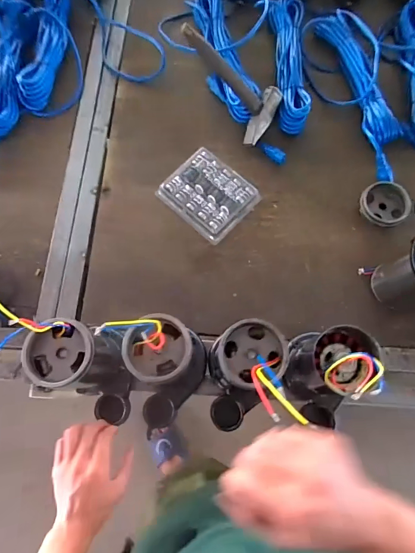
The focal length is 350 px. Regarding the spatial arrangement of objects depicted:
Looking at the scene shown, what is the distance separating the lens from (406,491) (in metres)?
1.375

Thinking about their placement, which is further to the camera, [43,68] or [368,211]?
[43,68]

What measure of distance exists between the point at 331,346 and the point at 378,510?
23.6 cm

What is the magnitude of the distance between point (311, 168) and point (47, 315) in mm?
618

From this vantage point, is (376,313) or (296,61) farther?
(296,61)

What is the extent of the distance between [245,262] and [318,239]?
0.155 m

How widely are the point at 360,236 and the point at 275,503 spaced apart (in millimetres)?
558

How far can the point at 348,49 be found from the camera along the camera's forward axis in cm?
79.4

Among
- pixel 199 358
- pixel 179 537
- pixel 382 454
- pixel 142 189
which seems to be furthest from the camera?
pixel 382 454

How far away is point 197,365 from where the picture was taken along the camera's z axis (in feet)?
1.974

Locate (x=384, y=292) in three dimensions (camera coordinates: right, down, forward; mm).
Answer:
(325, 30, 643)

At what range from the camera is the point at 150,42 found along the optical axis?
816mm

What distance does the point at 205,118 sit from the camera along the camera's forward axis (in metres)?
0.778

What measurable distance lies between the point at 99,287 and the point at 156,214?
0.621 ft

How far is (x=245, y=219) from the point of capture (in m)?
0.711

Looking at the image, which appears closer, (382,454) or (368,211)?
(368,211)

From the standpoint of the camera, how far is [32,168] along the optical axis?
801 millimetres

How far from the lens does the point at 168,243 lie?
2.318 feet

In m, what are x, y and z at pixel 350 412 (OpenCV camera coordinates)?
(0.602, 0.573, 1.450)

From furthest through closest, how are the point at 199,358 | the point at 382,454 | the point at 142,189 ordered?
the point at 382,454, the point at 142,189, the point at 199,358

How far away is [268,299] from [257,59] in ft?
2.029

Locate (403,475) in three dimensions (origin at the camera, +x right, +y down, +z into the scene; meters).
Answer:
(0.793, 0.808, 1.386)

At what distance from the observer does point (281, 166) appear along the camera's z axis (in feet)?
2.440
